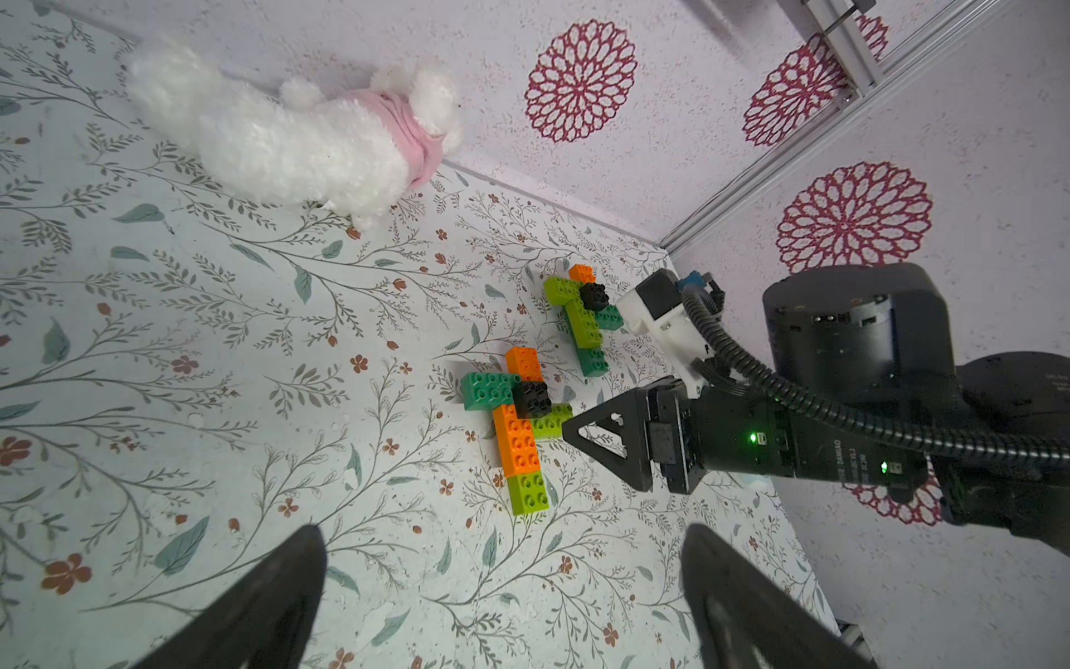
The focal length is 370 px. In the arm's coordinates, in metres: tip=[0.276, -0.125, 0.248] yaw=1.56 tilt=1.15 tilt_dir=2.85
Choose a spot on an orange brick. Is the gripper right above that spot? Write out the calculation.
Orange brick: at (518, 451)
Where the gripper would land: (326, 583)
Gap right in the picture ~ 0.149 m
Gap up in the picture ~ 0.106 m
Picture right, in the arm's axes = (cos(yaw), sin(yaw)) = (cos(1.56), sin(1.56)) = (0.011, 1.000)
Picture up, in the arm's axes = (-sin(yaw), cos(yaw)) = (-1.000, 0.011)
Move = gap right * picture right + gap up * picture up = 0.149 * (0.011, 1.000) + 0.106 * (-1.000, 0.011) = (-0.104, 0.150) m
Goal = tip + move = (0.276, -0.125) + (-0.104, 0.150) = (0.172, 0.025) m
Distance to move = sqrt((-0.104)**2 + 0.150**2) = 0.183 m
Lined up (within 0.02 m)? 0.183 >= 0.02, so no
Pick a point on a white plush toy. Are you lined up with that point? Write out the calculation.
White plush toy: at (343, 151)
Where the gripper would land: (326, 583)
Gap right in the picture ~ -0.079 m, ignoring height (the point only appears right of the landing spot because of the viewpoint)
Gap up in the picture ~ 0.290 m
Picture right, in the arm's axes = (cos(yaw), sin(yaw)) = (cos(1.56), sin(1.56)) = (0.011, 1.000)
Picture up, in the arm's axes = (-sin(yaw), cos(yaw)) = (-1.000, 0.011)
Move = gap right * picture right + gap up * picture up = -0.079 * (0.011, 1.000) + 0.290 * (-1.000, 0.011) = (-0.291, -0.076) m
Goal = tip + move = (0.276, -0.125) + (-0.291, -0.076) = (-0.015, -0.201) m
Distance to move = sqrt((-0.291)**2 + (-0.076)**2) = 0.301 m
Lined up (within 0.02 m)? 0.301 >= 0.02, so no
